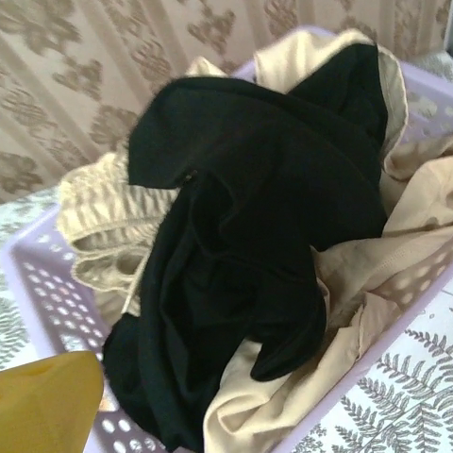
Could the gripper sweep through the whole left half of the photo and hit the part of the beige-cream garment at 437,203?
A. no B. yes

A. no

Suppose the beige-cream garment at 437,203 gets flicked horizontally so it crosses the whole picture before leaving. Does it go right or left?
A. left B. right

A. left

